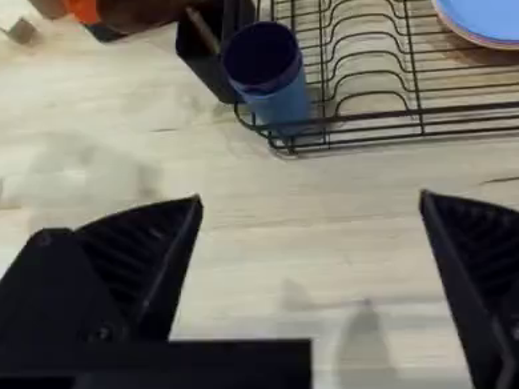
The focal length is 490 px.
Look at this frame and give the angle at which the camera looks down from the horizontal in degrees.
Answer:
65
